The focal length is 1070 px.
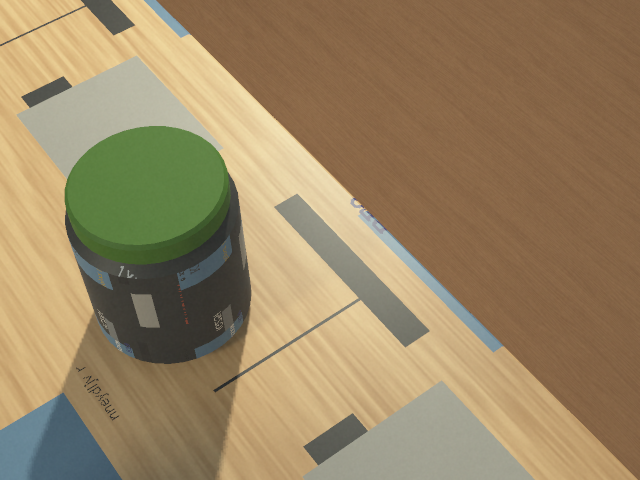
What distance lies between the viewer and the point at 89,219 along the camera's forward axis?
0.519 metres

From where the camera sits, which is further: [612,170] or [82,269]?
[612,170]

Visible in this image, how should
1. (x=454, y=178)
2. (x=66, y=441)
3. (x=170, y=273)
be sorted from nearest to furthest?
(x=170, y=273) < (x=66, y=441) < (x=454, y=178)

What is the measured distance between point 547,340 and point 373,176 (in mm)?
430

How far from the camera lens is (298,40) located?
2087 millimetres

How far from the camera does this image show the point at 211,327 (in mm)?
571

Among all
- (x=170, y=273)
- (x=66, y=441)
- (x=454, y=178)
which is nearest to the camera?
(x=170, y=273)

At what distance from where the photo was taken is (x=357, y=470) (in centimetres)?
54.9

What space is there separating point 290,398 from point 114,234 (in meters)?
0.136

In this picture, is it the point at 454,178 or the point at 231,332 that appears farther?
the point at 454,178

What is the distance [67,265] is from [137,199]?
13.0 centimetres

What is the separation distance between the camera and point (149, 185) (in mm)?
531

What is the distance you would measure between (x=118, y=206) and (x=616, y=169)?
4.835ft

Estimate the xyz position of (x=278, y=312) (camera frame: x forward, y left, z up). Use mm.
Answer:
(610, 24, -41)

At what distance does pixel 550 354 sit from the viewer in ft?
5.359

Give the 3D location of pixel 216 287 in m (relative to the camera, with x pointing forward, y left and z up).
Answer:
(0.550, 0.053, -0.025)

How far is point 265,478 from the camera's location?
54.7 centimetres

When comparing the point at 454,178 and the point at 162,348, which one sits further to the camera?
the point at 454,178

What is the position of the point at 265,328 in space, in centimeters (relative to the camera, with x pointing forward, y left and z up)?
(60.4, 3.1, -5.0)

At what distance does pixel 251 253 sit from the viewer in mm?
636

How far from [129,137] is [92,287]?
0.262ft

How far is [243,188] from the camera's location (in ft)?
2.191

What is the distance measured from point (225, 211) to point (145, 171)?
0.150ft
